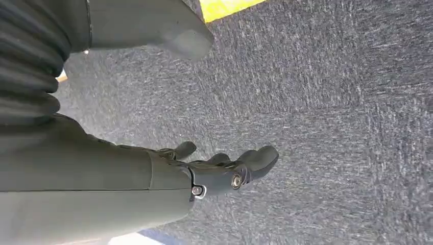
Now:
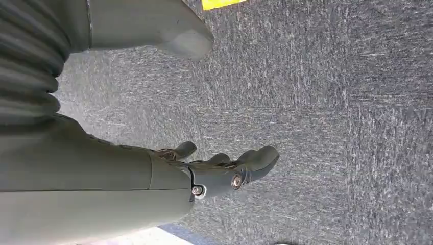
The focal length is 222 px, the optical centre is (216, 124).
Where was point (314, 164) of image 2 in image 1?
[335, 166]
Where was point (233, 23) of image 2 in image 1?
[236, 32]
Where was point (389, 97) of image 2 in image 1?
[408, 87]
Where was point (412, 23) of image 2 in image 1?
[423, 8]
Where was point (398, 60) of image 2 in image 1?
[413, 48]
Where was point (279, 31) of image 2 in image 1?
[283, 34]
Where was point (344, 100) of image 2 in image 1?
[359, 95]
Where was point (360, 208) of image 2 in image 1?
[391, 210]
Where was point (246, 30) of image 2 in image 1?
[249, 37]
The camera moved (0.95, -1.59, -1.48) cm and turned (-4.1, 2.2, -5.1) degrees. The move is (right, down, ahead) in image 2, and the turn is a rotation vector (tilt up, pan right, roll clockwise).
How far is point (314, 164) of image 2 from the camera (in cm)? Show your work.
Match in image 1: (335, 166)
Lens distortion: small
Without the rotation = (335, 166) rotated by (4.1, -2.2, 5.1) degrees = (320, 159)
Parallax in x = 320 - 314 = 6 px, too small to triangulate
Estimated depth ~ 64.0 cm
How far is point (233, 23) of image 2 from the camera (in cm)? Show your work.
Match in image 1: (236, 32)
Lens distortion: small
Without the rotation = (236, 32) rotated by (4.1, -2.2, 5.1) degrees = (237, 15)
Parallax in y = 15 - 23 = -8 px, too small to triangulate
Estimated depth ~ 61.9 cm
